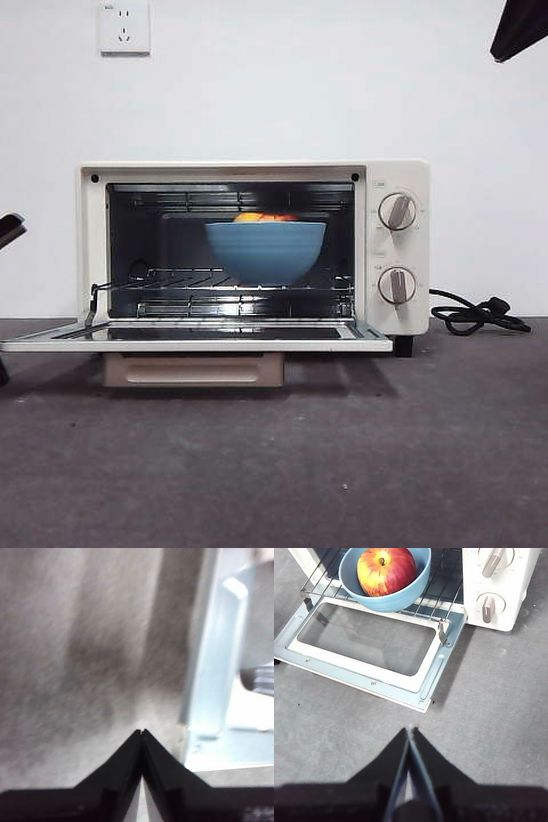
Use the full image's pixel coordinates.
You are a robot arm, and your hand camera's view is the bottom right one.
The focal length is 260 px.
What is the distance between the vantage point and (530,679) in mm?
366

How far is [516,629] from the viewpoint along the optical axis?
406mm

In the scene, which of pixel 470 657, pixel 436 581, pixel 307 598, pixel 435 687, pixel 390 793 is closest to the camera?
pixel 390 793

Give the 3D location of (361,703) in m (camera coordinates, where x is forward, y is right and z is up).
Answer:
(0.406, -0.079, -0.029)

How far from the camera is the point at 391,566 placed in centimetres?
30.6

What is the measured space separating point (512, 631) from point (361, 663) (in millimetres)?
239

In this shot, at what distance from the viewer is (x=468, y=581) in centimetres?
31.9

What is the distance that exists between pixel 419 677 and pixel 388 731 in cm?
9.4

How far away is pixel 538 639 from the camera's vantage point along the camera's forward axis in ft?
1.281

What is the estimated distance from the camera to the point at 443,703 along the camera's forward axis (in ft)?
1.241

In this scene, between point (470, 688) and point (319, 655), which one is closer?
point (470, 688)

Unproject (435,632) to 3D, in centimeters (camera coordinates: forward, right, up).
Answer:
(43.7, 4.1, 9.0)

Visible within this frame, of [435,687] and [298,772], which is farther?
[298,772]

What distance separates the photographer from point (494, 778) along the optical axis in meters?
0.322

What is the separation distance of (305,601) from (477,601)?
0.286 meters

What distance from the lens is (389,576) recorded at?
0.306 metres
